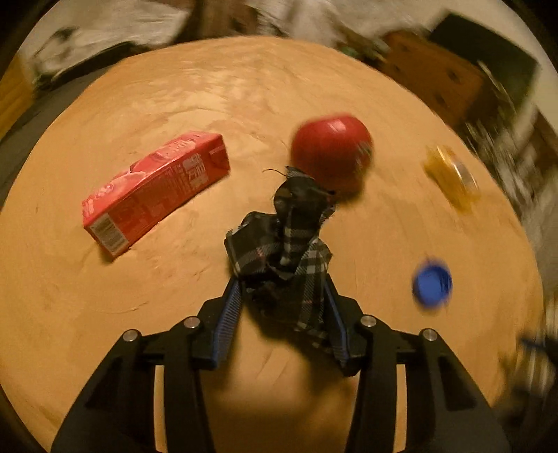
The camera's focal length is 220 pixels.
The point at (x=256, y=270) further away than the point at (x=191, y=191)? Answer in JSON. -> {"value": false}
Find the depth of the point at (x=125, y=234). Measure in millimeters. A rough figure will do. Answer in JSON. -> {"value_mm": 125}
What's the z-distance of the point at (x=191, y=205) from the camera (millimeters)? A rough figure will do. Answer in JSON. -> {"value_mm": 159}
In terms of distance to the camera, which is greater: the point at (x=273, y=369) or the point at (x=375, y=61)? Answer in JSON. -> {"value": "point at (x=375, y=61)"}
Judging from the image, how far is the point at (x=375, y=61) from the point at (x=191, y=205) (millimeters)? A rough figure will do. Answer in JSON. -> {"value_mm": 1812}
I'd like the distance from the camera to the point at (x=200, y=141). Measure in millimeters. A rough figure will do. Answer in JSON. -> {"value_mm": 150}
